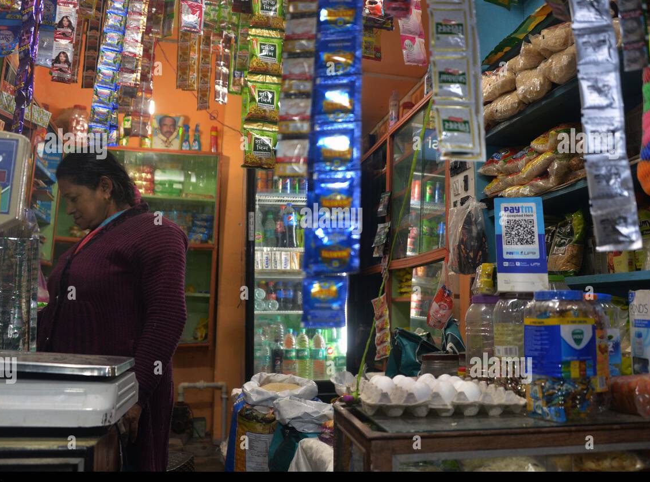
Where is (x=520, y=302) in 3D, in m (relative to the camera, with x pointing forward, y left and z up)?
(1.68, -0.60, -0.19)

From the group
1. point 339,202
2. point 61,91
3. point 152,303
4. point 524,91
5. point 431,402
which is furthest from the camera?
point 61,91

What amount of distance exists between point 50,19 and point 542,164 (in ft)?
8.53

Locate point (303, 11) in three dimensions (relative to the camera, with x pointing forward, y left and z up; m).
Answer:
(1.20, 0.05, 0.50)

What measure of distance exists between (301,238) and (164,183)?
5.09 ft

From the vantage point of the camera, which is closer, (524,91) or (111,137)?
(524,91)

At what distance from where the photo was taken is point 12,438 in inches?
39.7

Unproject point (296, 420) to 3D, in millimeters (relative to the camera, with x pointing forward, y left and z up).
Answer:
(2904, 152, -958)

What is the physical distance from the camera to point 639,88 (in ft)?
7.25

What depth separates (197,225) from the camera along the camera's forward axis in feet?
18.8

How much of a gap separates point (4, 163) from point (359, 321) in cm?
483

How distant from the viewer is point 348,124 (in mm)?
1107

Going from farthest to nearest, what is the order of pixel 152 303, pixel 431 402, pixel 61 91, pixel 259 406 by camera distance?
pixel 61 91
pixel 259 406
pixel 152 303
pixel 431 402

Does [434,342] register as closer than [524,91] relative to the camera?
No

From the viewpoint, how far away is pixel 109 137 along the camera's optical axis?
3.71m

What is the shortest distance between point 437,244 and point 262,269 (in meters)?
1.91

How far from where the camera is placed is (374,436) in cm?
106

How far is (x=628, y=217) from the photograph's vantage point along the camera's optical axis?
0.97 metres

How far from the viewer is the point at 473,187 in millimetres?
3217

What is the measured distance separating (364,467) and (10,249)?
3.47 feet

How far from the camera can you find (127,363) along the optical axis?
3.84ft

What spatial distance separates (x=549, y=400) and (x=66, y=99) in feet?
19.1
